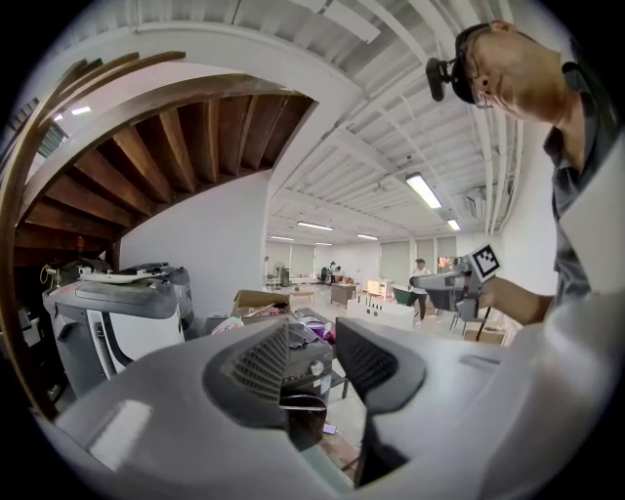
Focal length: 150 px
1. Estimate how far from the lens the surface at (274, 253) is. In m, please. Number only.
5.26
2. Depth comparison between the surface at (257, 195) and the surface at (435, 280): which is farther?
surface at (257, 195)
3. What distance is the surface at (425, 227) from the camera at, in m? Number only.
3.93
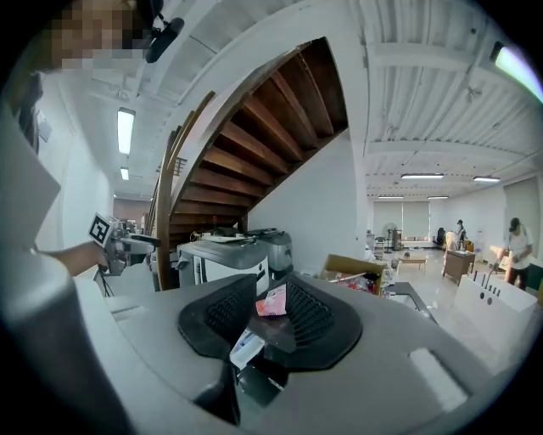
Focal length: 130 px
4. Estimate how far from the lens the surface at (172, 216) is. In m, please. Number only.
1.37
5. Depth comparison between the surface at (200, 192) and the surface at (238, 147): which is farther?
surface at (200, 192)
6. What distance is the surface at (304, 199) from the camera at, in m? Number only.
1.73
